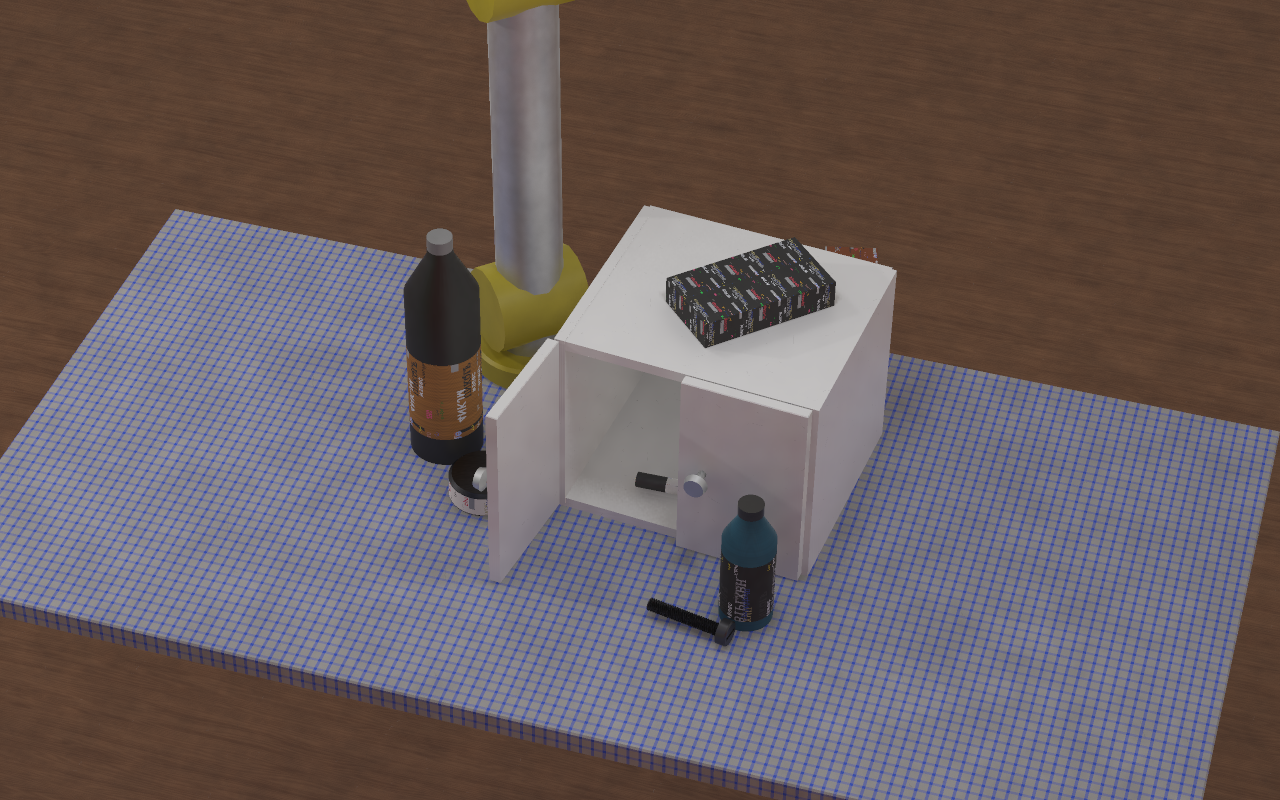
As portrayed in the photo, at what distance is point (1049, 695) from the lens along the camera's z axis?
3270 millimetres

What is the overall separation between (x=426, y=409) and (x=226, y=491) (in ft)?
0.84

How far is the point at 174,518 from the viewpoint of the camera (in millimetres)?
3465

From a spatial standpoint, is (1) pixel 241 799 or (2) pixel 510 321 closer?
(2) pixel 510 321

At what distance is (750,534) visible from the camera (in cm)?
325.6

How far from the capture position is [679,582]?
3396 mm

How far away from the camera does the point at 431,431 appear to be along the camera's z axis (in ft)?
11.52

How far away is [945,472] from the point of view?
354.5 centimetres

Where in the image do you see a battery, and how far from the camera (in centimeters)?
(657, 483), 348.1 centimeters

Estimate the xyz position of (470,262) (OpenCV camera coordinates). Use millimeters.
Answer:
(-300, -244, 5247)

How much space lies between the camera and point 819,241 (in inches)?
208.95

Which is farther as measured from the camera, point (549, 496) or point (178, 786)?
point (178, 786)

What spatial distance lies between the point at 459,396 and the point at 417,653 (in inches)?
13.26

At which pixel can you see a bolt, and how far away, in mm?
(695, 621), 3321 mm

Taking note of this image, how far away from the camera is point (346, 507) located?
11.429 ft

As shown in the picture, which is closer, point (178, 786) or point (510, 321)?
point (510, 321)

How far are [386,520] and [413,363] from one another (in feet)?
0.61

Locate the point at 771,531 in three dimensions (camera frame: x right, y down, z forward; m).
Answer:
(0.145, 0.145, 3.274)

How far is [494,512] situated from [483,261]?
77.58 inches
